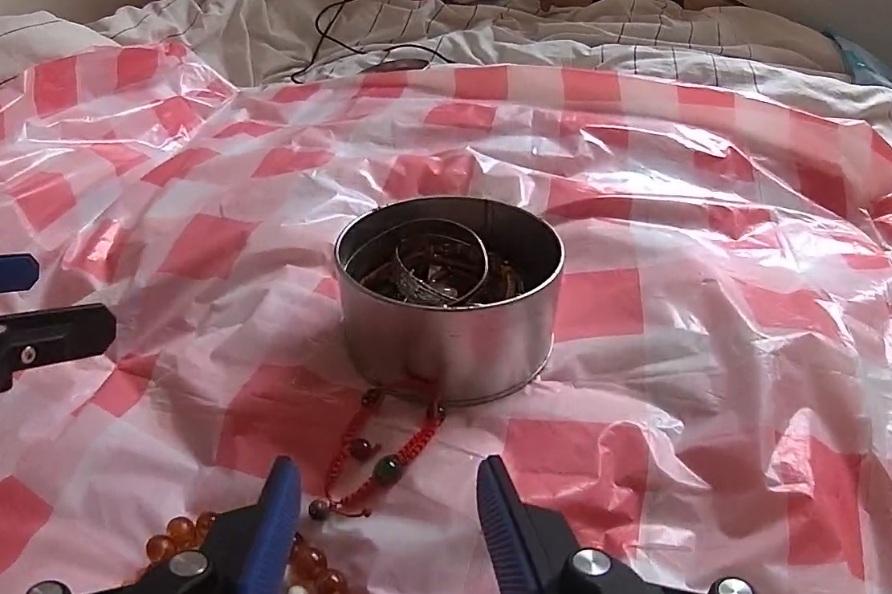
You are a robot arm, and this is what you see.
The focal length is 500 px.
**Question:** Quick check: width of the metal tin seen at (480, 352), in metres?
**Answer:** 0.087 m

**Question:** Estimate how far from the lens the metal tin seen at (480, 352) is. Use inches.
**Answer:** 7.2 in

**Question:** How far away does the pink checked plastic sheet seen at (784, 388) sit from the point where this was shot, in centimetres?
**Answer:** 15.3 cm

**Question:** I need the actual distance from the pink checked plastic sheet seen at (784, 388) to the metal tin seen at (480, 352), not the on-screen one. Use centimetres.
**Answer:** 13.1 cm

